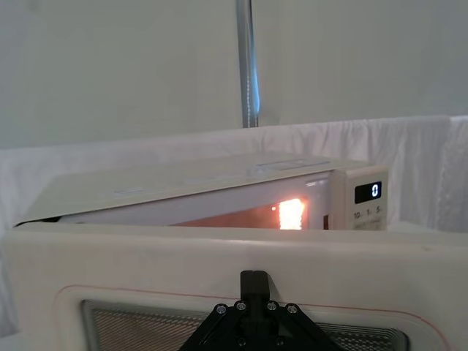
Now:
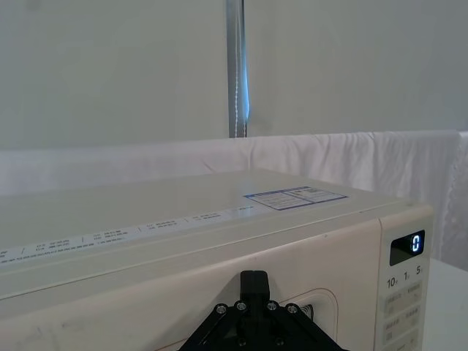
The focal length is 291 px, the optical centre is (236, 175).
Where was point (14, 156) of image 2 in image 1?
[85, 146]
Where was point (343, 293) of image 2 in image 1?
[321, 217]
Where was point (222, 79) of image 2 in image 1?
[235, 79]
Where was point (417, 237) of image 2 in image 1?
[375, 186]
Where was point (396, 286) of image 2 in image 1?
[361, 218]
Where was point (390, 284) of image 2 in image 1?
[356, 216]
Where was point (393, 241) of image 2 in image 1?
[356, 187]
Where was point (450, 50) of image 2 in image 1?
[446, 41]
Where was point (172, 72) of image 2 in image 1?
[193, 75]
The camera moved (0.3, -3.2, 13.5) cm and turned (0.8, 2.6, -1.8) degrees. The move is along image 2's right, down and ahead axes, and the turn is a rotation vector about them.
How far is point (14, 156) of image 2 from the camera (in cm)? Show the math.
Same point in image 1: (85, 146)
Lens distortion: small
Without the rotation = (85, 146) rotated by (-0.8, -2.6, 1.8) degrees = (69, 144)
Disparity in x = 69 − 14 = 55 px
Pixels from centre = 69 − 236 = -167 px
Depth = (focal length × move right − pixels from centre × move ahead) / disparity = (291 × 0.3 − (-167) × 13.5) / 55 = (87.3 − (-2254.5)) / 55 = 2341.8 / 55 = 42.6 cm
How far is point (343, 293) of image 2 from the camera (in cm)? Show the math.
Same point in image 1: (321, 217)
Lens distortion: small
Without the rotation = (321, 217) rotated by (-0.8, -2.6, 1.8) degrees = (306, 223)
Disparity in y = 223 − 293 = -70 px
Pixels from centre = 223 − 175 = 48 px
Depth = (focal length × move down − pixels from centre × move ahead) / disparity = (291 × (-3.2) − 48 × 13.5) / (-70) = (-931.2 − 648) / (-70) = -1579.2 / (-70) = 22.6 cm
